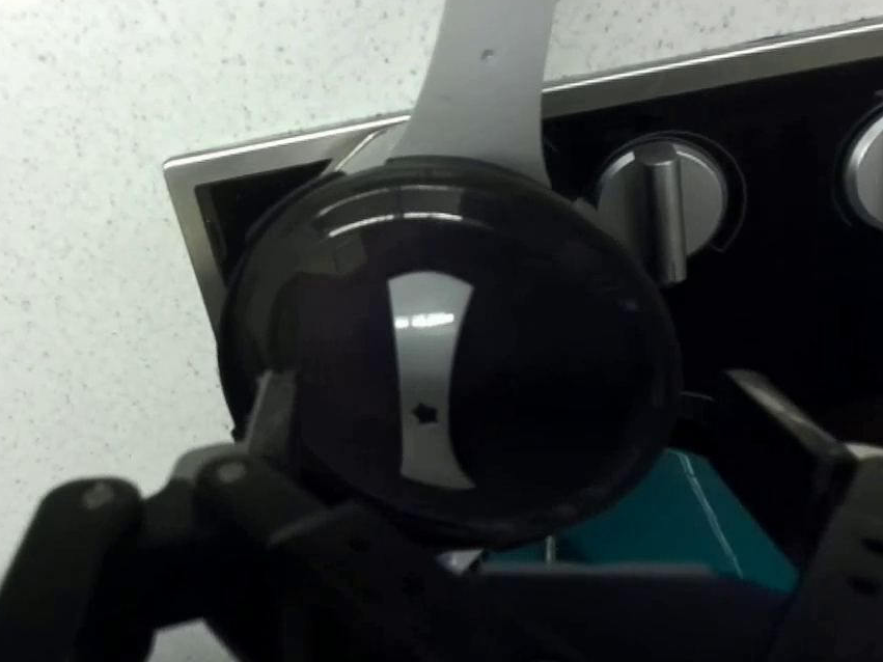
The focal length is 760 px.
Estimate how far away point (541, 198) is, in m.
0.167
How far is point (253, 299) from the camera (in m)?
0.187
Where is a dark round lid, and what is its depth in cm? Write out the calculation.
Location: (457, 310)
Endpoints: (248, 246), (661, 448)
Size in the image = √((661 - 248)² + (448 - 246)²) = 460 px
Real size ≈ 10.9 cm
Distance = focal length × real size / size in the image = 760 × 10.9 / 460 = 18.0 cm
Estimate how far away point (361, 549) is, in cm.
9.1
